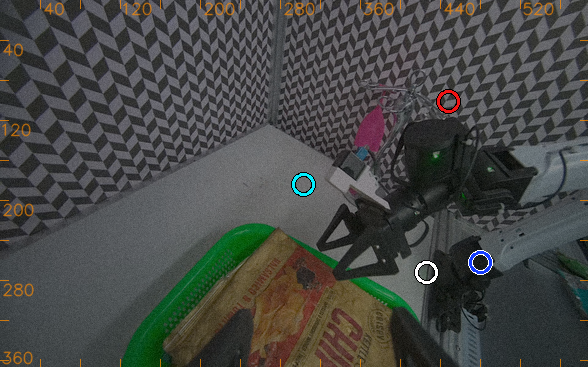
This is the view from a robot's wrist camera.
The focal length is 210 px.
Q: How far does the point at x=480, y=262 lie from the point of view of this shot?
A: approximately 38.4 centimeters
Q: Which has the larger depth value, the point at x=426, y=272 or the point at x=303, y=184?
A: the point at x=303, y=184
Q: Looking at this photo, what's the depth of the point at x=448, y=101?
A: approximately 56.5 centimeters
